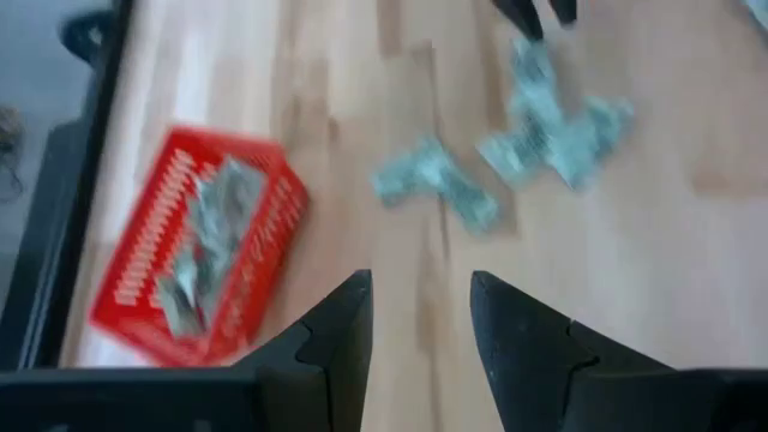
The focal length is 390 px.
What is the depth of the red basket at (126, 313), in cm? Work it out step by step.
True size ≈ 11.4 cm
Edges: (131, 219), (276, 277)
Size in the image = √((276 − 131)² + (277 − 219)²) = 156 px
Distance = focal length × true size ÷ size in the image = 390 × 11.4 ÷ 156 = 28.5 cm
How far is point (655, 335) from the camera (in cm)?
19.0
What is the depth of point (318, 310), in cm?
8.0
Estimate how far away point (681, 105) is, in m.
0.214
